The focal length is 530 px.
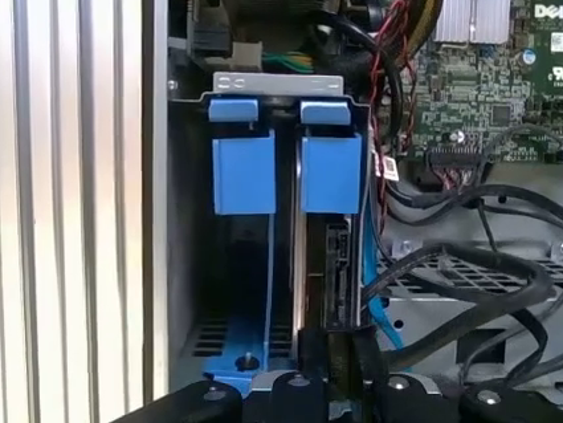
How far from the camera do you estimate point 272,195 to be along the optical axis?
0.182 m

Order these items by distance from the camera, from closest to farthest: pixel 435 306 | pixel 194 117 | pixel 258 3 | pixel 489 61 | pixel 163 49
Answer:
1. pixel 163 49
2. pixel 194 117
3. pixel 435 306
4. pixel 258 3
5. pixel 489 61

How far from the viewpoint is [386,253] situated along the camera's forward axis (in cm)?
32.7

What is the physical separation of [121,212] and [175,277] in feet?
0.462

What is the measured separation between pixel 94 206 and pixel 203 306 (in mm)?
103

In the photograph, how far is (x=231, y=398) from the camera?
0.106 metres

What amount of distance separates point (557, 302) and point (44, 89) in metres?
0.312

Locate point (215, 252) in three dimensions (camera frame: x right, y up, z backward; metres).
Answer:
(-0.039, -0.024, -0.316)

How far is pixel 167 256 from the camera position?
0.175 metres

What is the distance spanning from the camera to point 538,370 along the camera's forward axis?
243 mm

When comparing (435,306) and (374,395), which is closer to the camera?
(374,395)

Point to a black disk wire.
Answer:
(472, 318)

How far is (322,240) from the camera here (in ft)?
0.622

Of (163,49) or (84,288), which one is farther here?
(84,288)

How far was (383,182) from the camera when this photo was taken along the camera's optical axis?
0.266 metres

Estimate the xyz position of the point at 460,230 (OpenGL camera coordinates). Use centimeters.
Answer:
(11.5, -1.2, -33.5)

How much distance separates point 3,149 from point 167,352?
8.48 inches

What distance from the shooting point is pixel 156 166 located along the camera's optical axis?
0.168m
